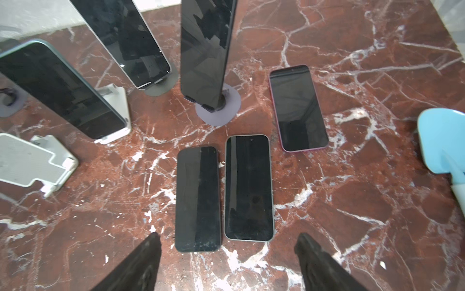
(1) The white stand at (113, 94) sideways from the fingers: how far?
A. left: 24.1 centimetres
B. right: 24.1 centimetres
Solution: A. left: 24.1 centimetres
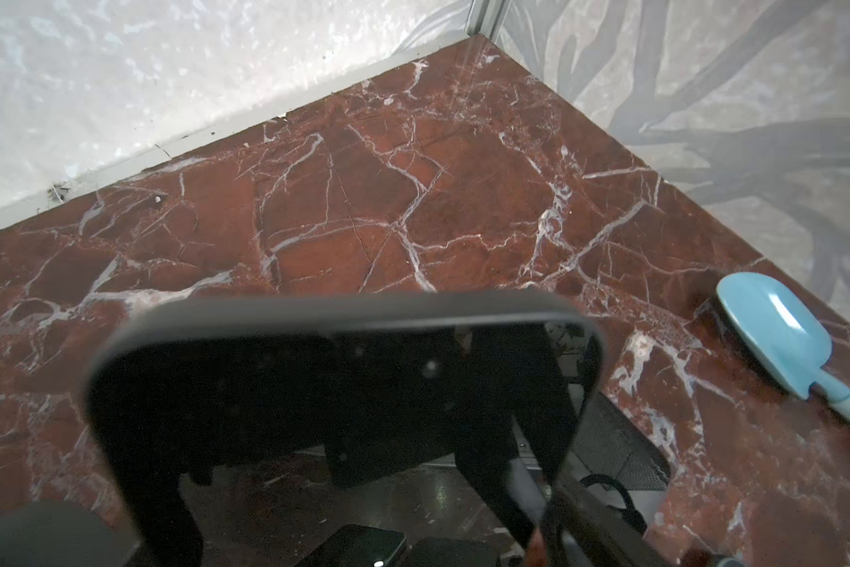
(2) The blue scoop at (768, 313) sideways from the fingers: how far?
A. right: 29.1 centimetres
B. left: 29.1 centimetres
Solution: A. right: 29.1 centimetres
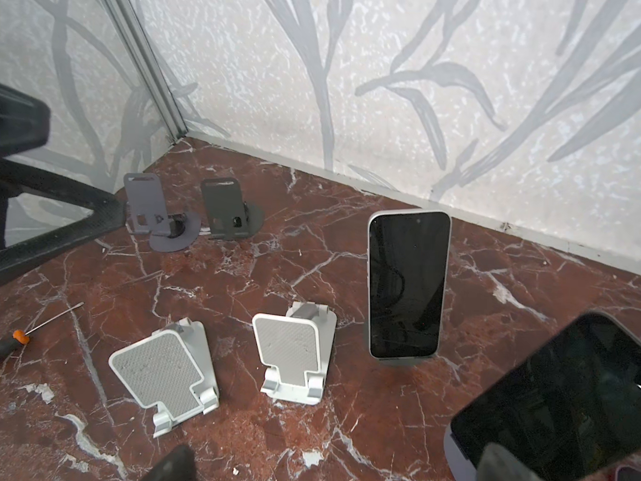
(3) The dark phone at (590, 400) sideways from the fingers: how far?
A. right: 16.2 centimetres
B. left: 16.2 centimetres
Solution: A. right: 16.2 centimetres
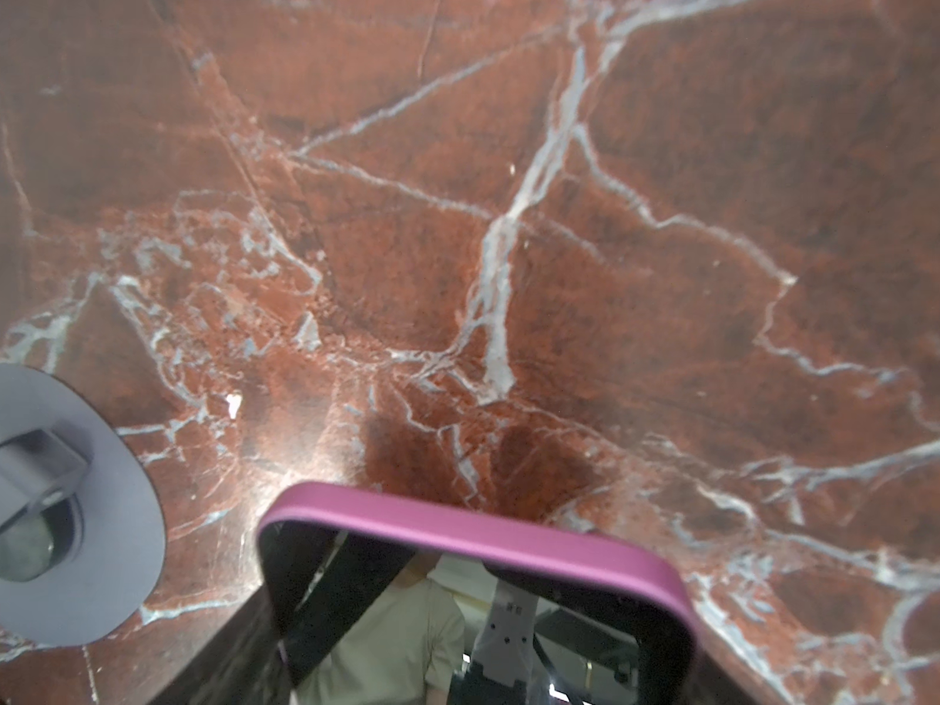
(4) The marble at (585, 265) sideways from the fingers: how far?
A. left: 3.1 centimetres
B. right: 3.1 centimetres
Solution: B. right: 3.1 centimetres
